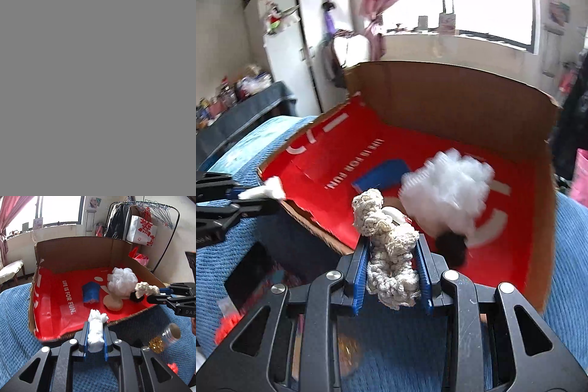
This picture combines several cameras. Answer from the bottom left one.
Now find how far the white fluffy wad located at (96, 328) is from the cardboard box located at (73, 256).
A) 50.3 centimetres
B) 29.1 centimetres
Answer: B
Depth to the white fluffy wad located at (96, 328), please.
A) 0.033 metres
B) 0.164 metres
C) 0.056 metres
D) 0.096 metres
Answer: D
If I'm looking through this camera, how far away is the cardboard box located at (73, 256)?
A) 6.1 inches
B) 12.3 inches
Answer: B
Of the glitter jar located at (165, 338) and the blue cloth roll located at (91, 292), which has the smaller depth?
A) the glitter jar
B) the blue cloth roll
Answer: A
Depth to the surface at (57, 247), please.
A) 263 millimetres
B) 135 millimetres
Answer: A
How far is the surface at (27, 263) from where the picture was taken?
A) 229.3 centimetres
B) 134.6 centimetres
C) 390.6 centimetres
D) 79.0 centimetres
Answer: B
